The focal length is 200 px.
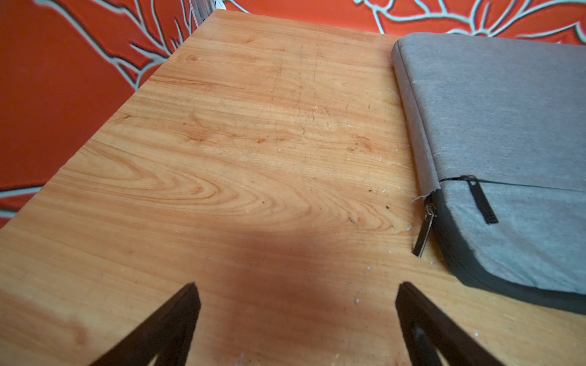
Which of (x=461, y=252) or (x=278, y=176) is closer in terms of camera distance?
(x=461, y=252)

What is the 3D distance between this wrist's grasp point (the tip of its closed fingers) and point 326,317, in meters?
0.064

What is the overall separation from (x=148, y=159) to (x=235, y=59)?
0.188 metres

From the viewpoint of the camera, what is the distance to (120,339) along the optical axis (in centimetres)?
13.2

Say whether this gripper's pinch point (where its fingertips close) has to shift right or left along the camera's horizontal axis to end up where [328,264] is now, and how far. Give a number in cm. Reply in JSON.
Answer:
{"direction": "right", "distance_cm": 2.6}

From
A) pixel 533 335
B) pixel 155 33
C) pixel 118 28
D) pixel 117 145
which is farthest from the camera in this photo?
pixel 155 33

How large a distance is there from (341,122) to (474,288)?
0.180 m

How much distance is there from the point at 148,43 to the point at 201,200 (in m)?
0.273

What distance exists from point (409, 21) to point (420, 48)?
0.122 m

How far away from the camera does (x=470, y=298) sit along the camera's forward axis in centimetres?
14.7

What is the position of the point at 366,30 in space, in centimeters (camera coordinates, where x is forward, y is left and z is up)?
(37.4, -13.1, 25.3)

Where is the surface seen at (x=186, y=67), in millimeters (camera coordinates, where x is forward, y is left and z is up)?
(296, 156, 151)

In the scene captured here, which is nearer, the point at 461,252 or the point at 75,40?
the point at 461,252

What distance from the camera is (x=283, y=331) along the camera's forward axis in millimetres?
136

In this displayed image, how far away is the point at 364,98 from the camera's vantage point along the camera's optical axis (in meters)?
0.262

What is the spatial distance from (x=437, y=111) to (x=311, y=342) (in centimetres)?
22.4

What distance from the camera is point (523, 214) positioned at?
147mm

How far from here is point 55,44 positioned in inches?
8.18

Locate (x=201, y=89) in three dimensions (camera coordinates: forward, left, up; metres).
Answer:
(0.270, 0.123, 0.110)

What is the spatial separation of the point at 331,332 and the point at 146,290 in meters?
0.133

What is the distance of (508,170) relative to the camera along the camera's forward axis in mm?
168

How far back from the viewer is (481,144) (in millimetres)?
183

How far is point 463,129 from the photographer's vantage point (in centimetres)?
19.3

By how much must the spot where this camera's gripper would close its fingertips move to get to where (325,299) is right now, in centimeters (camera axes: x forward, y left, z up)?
(5.1, -2.2, -3.0)

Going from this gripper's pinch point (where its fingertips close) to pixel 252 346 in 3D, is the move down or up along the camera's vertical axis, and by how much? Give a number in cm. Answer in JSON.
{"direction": "down", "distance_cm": 5.1}

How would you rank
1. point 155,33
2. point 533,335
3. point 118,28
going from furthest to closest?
point 155,33 > point 118,28 > point 533,335
